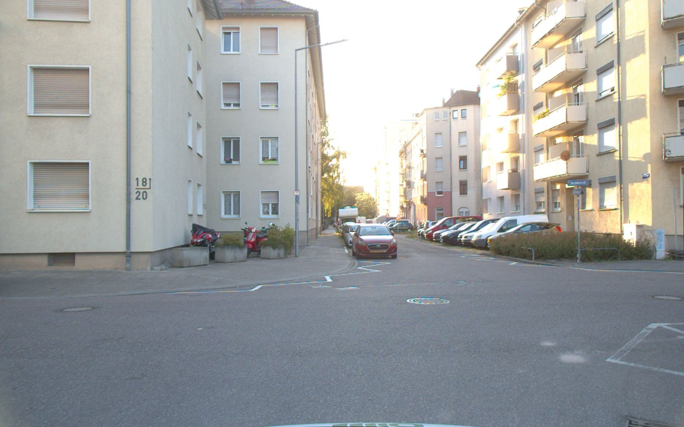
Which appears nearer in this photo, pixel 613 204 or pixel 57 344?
pixel 57 344

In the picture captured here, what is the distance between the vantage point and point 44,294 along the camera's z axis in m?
14.7

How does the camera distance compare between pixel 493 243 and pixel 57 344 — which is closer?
pixel 57 344

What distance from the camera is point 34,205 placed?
57.2 ft

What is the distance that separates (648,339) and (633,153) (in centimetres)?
2269

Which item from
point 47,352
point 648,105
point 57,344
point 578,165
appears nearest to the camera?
point 47,352

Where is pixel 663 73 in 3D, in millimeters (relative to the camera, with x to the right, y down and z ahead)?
(13528, -5559, 24627)

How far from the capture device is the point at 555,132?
35.3m

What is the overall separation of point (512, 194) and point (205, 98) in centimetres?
2614

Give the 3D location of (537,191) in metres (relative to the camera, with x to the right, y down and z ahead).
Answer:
(13.35, -1.22, 40.38)

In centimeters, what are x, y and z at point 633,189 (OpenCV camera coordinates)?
(1368, -96, 2752)

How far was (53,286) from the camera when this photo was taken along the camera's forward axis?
50.3 feet

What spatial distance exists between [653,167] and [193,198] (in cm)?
2056

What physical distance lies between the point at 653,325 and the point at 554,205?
1212 inches

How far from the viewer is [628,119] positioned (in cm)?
2791

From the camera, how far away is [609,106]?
29.8 m

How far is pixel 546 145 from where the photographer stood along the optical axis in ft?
127

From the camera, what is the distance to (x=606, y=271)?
18385mm

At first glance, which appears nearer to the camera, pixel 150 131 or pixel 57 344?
pixel 57 344

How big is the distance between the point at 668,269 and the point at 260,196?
22212 millimetres

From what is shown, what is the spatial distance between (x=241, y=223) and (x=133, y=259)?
1668 centimetres

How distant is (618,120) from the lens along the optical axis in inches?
1135

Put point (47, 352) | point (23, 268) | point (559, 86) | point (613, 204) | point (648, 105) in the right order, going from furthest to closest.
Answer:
point (559, 86)
point (613, 204)
point (648, 105)
point (23, 268)
point (47, 352)
